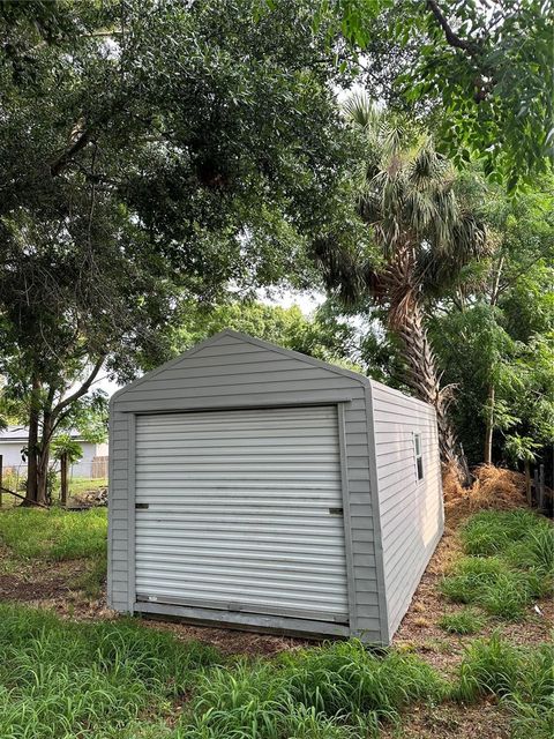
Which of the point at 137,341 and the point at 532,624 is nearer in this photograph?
the point at 532,624

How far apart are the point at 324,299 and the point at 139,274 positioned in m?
6.91

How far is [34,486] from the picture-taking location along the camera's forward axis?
13.5m

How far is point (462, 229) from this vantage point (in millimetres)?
9695

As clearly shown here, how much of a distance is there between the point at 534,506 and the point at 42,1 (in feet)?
31.8

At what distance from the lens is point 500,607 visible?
4.75 meters

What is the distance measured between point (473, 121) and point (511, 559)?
5.20 metres

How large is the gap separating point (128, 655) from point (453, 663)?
2.40 m

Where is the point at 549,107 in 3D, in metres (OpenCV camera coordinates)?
(1.20, -1.15, 2.22)

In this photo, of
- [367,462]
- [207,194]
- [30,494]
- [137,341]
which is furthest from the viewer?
[30,494]

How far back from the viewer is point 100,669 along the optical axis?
3.55m

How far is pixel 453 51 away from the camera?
10.3 ft

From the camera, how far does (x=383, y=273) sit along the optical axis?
33.0ft

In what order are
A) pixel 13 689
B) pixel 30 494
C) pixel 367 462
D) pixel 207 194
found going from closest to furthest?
pixel 13 689 < pixel 367 462 < pixel 207 194 < pixel 30 494

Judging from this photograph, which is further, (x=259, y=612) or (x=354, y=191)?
(x=354, y=191)

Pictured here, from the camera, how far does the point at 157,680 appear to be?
11.1ft

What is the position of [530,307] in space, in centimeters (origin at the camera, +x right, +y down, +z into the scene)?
(530, -129, 1059)

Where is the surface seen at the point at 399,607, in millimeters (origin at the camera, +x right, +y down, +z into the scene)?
(1081, 2097, 4449)

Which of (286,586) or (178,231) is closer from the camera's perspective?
(286,586)

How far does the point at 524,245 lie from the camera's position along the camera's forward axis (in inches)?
395

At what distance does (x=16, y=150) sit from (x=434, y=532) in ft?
23.4

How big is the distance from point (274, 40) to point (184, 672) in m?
5.44

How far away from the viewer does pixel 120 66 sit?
430 centimetres
